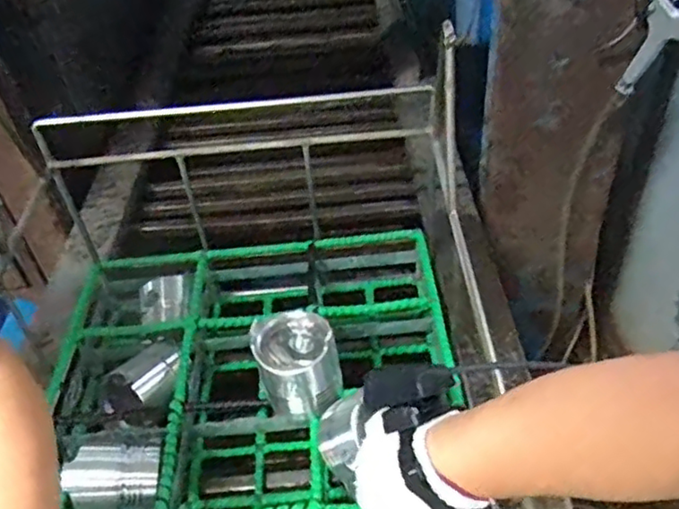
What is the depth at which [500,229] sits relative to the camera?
1.119m

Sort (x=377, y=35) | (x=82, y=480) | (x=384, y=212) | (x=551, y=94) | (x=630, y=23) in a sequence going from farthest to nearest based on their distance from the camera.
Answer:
(x=377, y=35) → (x=384, y=212) → (x=551, y=94) → (x=630, y=23) → (x=82, y=480)

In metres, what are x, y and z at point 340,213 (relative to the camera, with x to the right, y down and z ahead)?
(0.002, -0.070, 1.086)

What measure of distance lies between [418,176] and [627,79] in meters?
0.391

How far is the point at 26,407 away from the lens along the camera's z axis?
48.4 cm

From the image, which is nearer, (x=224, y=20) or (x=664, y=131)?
(x=664, y=131)

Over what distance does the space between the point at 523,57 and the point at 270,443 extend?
64.2cm

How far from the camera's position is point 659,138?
118.1cm

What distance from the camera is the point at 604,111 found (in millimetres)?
915

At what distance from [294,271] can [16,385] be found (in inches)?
17.98

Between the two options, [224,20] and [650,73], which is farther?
[224,20]

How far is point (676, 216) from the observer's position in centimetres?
120.7

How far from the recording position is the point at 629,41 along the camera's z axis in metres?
0.851

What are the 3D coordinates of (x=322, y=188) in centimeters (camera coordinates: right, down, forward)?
(-3.0, -11.8, 112.5)

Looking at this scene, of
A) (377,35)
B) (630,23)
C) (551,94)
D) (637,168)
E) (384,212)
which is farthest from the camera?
(377,35)

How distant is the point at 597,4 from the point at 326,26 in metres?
1.066

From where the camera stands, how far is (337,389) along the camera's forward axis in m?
0.687

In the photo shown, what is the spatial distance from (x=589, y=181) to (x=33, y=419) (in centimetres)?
86.0

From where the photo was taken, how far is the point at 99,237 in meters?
1.051

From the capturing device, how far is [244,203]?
112.7 centimetres

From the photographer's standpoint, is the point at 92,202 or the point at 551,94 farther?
the point at 92,202

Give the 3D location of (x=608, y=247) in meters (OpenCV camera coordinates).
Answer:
(0.580, -0.014, 1.357)

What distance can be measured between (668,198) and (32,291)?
119.8 cm
